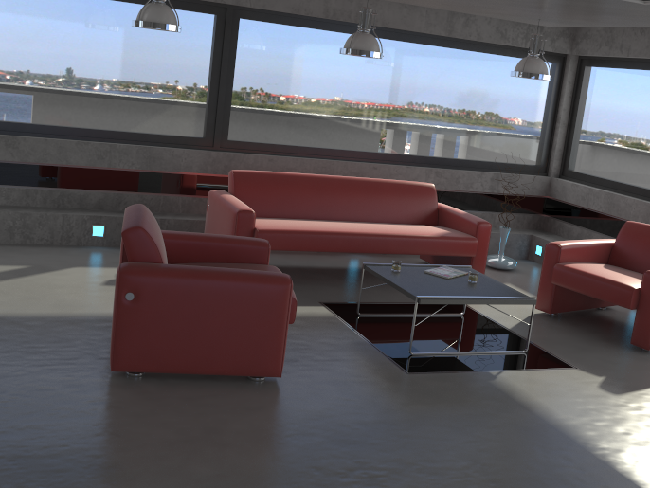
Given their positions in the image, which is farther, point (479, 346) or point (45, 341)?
point (479, 346)

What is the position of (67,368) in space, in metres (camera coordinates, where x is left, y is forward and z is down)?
(1.53, 5.04, 0.74)

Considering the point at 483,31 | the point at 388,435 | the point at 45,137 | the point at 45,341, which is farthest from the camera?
the point at 483,31

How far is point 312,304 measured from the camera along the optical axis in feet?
23.0

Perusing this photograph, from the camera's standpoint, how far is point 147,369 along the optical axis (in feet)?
16.4

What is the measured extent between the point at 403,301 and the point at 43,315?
10.0ft

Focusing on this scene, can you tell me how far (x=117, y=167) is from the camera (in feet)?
27.3

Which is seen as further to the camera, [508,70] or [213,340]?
[508,70]

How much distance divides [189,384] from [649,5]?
4.07 meters

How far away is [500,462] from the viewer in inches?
176

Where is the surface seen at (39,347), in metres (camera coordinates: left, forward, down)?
(1.79, 5.32, 0.65)

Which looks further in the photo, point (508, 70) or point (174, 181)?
point (508, 70)

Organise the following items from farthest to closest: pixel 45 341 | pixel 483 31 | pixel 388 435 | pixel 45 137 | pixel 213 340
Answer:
pixel 483 31 → pixel 45 137 → pixel 45 341 → pixel 213 340 → pixel 388 435

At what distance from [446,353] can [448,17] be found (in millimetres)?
4599

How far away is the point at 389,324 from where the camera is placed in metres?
6.72

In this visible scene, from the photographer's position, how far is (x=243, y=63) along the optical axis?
8695 millimetres

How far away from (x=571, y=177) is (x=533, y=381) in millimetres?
4934

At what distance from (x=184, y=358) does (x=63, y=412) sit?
81cm

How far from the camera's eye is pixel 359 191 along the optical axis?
8.45 meters

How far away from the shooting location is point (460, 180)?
32.2 ft

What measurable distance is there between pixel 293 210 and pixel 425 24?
108 inches

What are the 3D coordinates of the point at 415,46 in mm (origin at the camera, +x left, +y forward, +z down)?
(-1020, 9375, -2220)

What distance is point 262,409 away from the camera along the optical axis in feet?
15.7
